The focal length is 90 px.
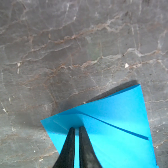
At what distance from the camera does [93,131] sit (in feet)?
0.321

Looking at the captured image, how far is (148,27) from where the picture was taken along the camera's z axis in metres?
0.071

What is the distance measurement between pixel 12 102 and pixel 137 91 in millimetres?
112

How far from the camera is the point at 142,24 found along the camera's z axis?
0.070 metres

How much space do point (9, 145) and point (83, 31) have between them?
132 mm

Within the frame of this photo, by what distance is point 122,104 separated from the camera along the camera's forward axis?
0.290 ft

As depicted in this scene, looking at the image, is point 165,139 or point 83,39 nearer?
point 83,39

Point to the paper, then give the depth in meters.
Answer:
(116, 123), 0.096 meters

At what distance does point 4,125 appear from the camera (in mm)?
90

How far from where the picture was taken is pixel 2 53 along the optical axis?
0.223 feet

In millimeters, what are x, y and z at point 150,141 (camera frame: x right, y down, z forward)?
(69, 56, 107)

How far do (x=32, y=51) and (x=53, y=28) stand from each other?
23 millimetres

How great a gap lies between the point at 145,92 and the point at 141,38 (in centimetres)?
4.3

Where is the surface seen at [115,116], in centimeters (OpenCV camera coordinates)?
(2.9, 2.8, 9.3)

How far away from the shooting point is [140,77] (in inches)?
3.28

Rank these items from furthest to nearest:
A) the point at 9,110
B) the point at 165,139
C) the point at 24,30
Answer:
1. the point at 165,139
2. the point at 9,110
3. the point at 24,30

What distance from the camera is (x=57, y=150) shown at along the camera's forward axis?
10.5cm
